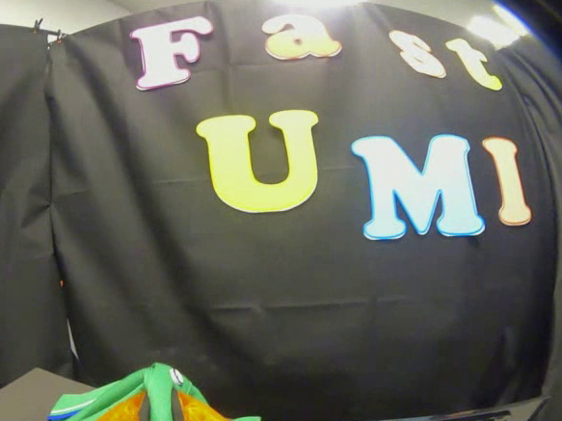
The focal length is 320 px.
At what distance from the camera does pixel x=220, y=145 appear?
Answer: 876 mm, roughly.
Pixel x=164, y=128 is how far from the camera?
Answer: Pixel x=164, y=128 sits about 862 mm away.
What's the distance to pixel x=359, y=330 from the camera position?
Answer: 808 mm.
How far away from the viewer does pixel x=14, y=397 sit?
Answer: It's 227 mm away.
